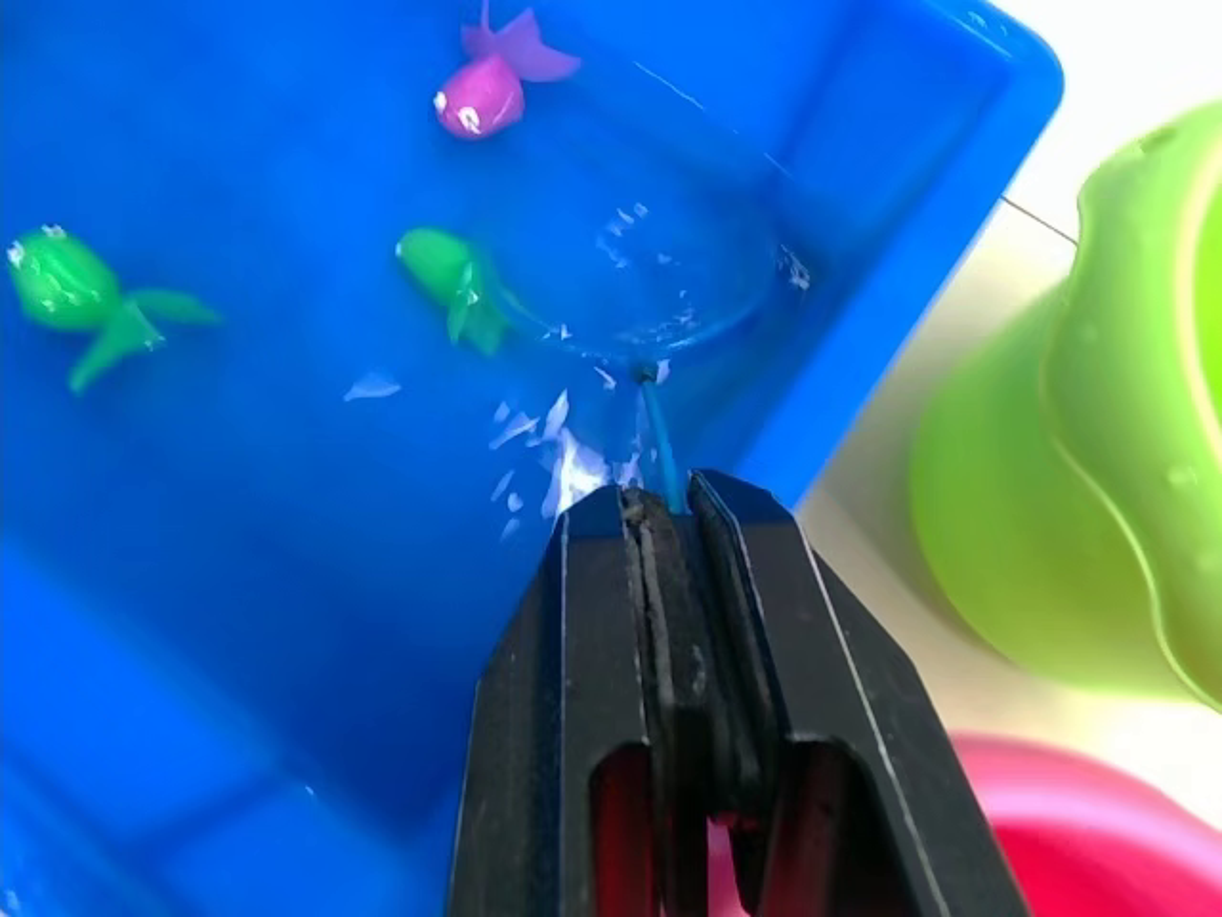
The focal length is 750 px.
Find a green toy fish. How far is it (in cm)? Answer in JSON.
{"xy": [434, 256], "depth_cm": 17.4}
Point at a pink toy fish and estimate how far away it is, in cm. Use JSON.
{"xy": [482, 100], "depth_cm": 18.1}
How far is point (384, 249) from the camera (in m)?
0.179
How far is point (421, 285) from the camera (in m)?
0.177
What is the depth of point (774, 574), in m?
0.067
